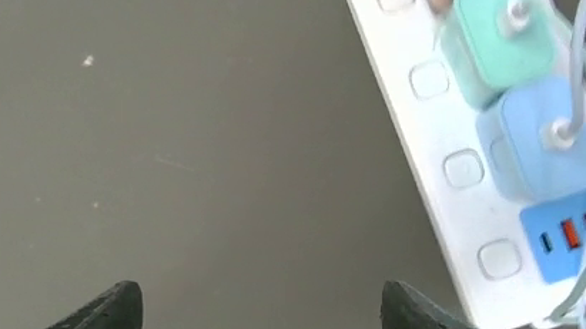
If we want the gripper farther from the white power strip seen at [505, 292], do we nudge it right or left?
left

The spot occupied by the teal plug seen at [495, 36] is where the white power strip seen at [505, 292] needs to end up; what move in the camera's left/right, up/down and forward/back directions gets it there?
left 0.8 in, then up 3.9 in, then back 1.7 in

